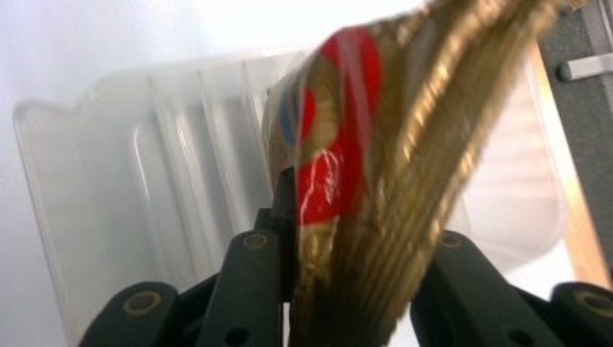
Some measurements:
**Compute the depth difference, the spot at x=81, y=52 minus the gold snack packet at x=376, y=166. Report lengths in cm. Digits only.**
14

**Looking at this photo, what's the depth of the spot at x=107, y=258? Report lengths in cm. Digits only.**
20

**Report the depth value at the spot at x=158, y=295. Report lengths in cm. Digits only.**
6

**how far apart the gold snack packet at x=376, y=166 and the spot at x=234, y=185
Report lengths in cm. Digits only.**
17

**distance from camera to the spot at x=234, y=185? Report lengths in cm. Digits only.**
22

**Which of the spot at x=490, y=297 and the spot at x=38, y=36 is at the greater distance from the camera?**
spot at x=38, y=36

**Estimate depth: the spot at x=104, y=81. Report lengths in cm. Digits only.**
21

